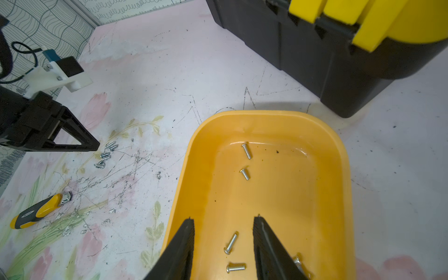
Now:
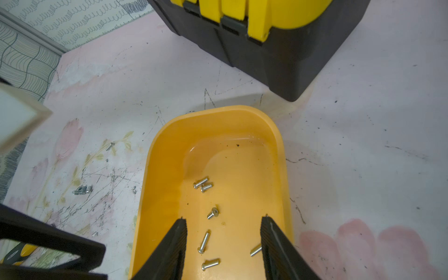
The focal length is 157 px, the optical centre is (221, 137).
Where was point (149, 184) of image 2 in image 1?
[187, 174]
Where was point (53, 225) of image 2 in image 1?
[70, 192]
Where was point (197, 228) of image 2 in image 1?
[224, 228]
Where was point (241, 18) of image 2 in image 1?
[350, 23]
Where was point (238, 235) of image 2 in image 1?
hidden
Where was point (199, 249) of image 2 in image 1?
[226, 249]
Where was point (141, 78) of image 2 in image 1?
[177, 65]
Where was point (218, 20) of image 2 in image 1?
[312, 20]
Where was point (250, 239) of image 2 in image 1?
hidden
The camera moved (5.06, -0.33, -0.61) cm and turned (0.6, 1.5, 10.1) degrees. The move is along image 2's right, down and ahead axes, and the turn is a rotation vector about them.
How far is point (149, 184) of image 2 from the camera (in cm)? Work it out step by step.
In image 1: (187, 174)
Lens distortion: small
With the camera's turn undone = (187, 174) rotated by (-0.6, -1.5, -10.1) degrees = (190, 182)
Disparity in x = 190 - 149 = 41 px
Pixels from centre = 190 - 221 = -31 px
Depth = (focal length × move right - pixels from centre × move ahead) / disparity = (157 × 5.06 - (-31) × (-0.61)) / 41 = (794.42 - 18.91) / 41 = 775.51 / 41 = 18.9 cm
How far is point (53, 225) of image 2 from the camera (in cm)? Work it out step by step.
In image 1: (70, 192)
Lens distortion: small, but non-square pixels can throw off triangulation
Depth ≈ 34.4 cm
